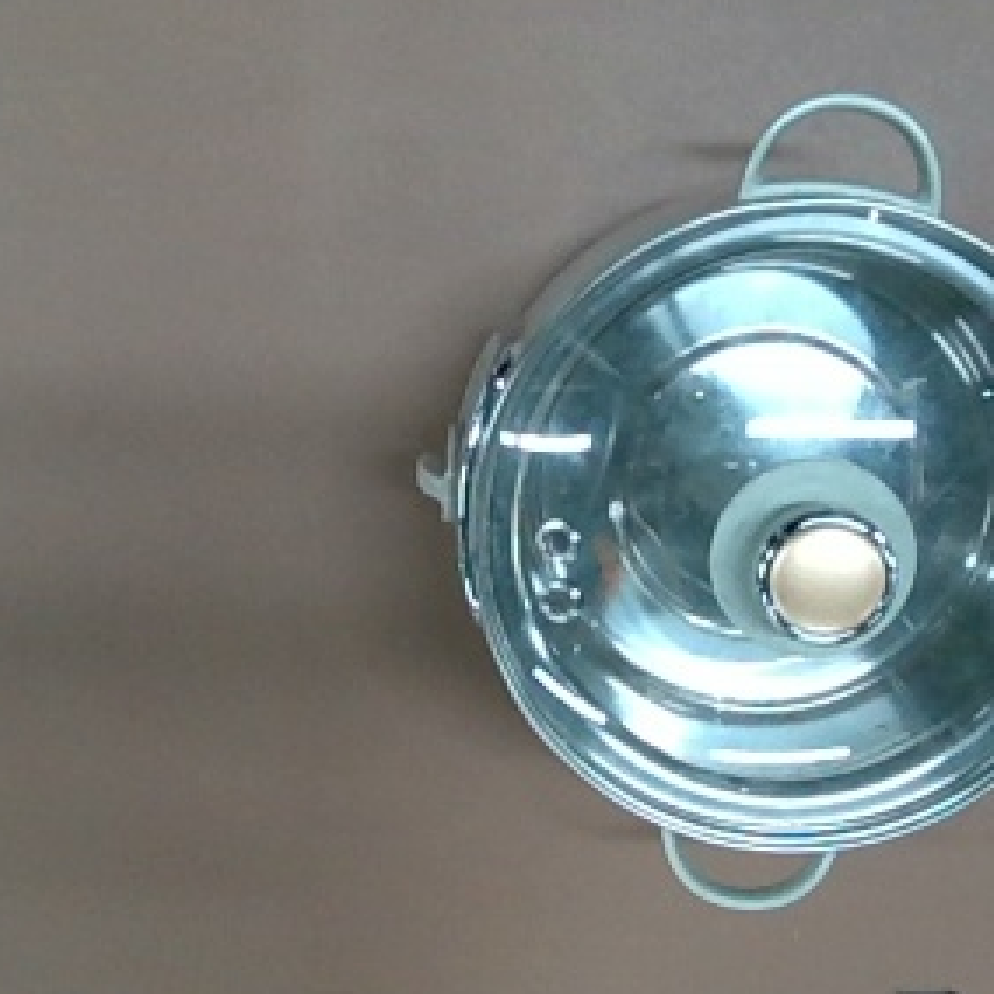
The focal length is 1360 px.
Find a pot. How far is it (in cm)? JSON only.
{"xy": [782, 488], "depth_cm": 45.5}
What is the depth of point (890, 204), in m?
0.471
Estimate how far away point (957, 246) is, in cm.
47.3
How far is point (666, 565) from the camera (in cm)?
56.8
